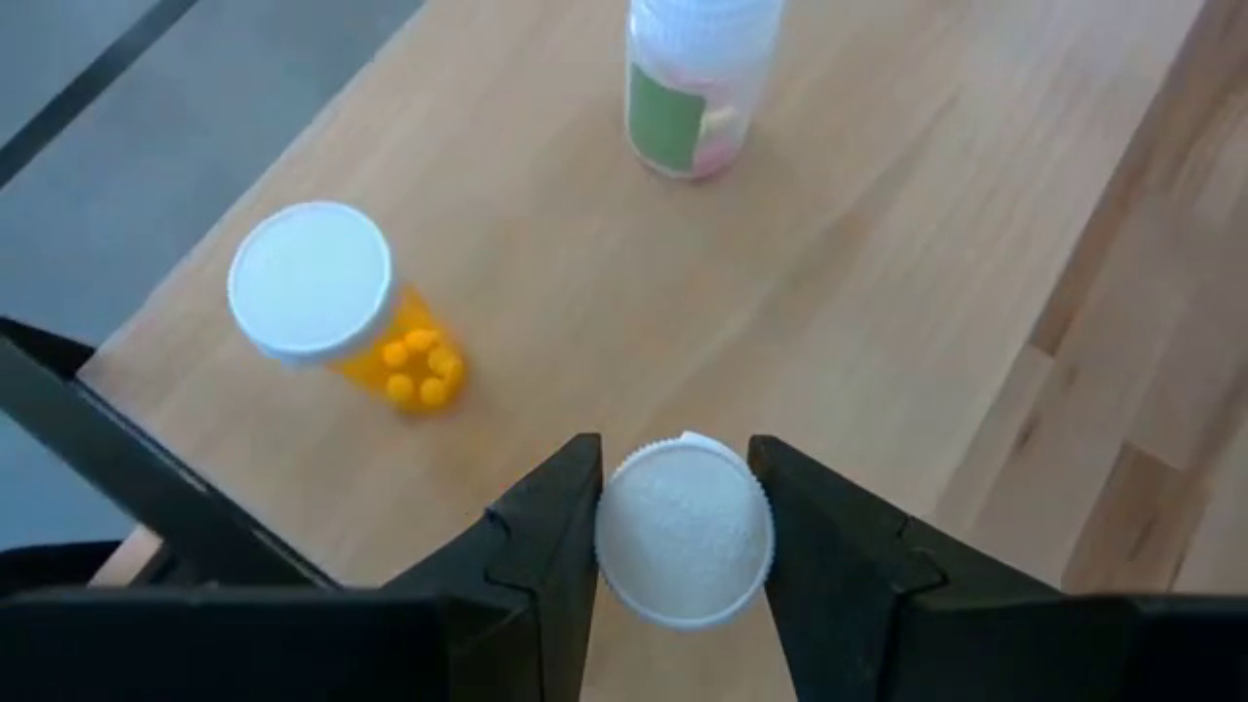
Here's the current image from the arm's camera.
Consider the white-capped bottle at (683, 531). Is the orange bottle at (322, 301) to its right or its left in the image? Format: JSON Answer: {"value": "left"}
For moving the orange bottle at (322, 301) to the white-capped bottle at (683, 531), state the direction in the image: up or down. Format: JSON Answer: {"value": "down"}
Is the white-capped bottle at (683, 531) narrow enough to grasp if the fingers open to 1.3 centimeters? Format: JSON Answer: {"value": false}
